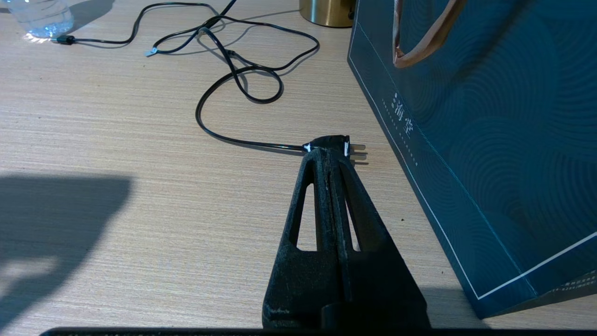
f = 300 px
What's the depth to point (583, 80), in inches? 4.7in
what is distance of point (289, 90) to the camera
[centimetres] 35.2cm
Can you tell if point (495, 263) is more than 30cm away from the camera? no
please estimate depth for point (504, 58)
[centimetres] 15.5cm
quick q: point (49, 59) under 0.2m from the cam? no
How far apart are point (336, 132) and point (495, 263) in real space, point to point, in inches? 7.1in
